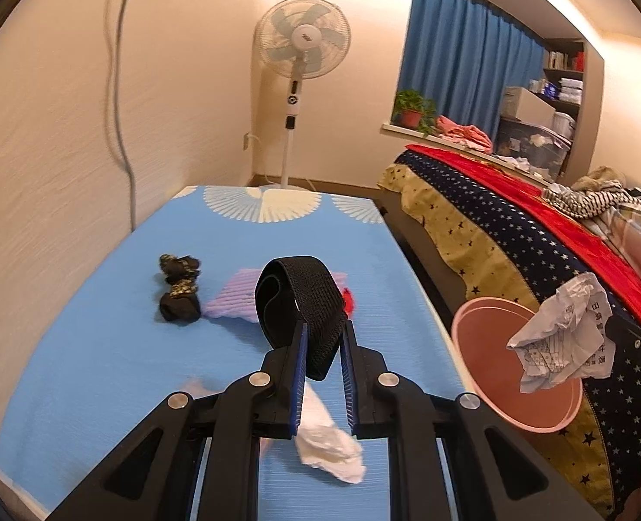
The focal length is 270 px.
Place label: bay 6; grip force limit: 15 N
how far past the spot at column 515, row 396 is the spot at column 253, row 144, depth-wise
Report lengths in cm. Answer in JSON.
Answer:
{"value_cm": 103.9}
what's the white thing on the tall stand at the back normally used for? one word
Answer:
Cooling
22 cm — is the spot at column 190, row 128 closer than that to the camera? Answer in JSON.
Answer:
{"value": false}
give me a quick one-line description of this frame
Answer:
A gripper holds a looped black strap over a blue-covered surface with a few small items on it, with a fan behind and a pink bin and crumpled printed paper to the right.
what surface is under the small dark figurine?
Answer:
A blue patterned cover
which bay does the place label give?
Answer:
The place label gives bay 6.
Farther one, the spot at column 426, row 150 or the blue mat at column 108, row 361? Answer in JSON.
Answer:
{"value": "spot at column 426, row 150"}
